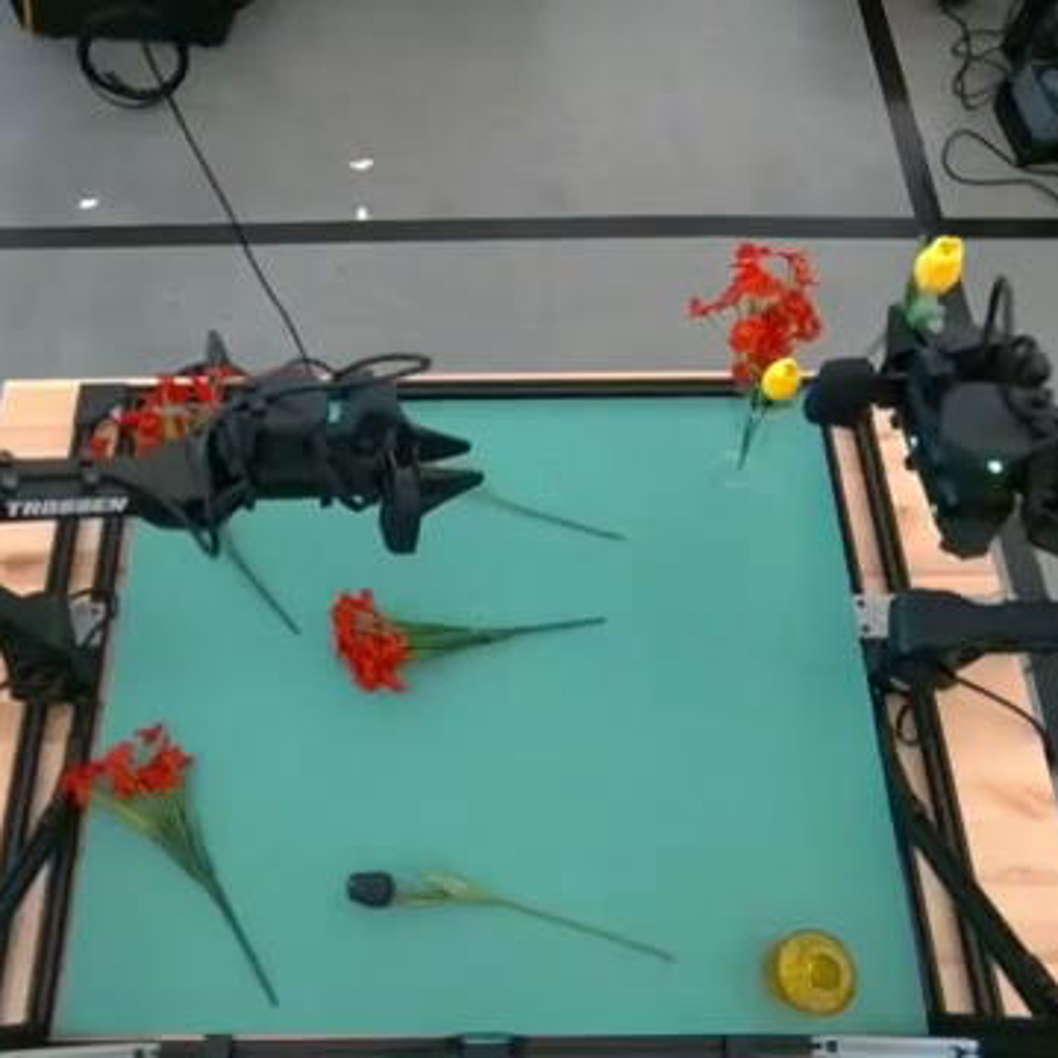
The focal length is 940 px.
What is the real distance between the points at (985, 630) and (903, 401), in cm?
28.5
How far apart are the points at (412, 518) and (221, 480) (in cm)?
16.2
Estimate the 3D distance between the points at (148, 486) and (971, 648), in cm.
76.3
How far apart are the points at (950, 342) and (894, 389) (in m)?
0.077
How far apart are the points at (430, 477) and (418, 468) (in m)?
0.016
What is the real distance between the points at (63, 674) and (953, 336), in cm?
84.5
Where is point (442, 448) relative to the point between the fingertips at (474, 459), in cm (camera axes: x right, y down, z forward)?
-3.1, -1.2, 1.2
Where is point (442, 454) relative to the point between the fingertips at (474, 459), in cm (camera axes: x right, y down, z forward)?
-3.1, -0.7, 1.7
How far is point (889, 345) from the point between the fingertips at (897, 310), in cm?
3.7
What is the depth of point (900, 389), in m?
0.747
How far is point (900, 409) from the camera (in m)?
0.742
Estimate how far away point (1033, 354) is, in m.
0.733
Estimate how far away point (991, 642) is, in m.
0.879
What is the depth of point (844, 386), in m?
0.725
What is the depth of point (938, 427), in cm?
70.1
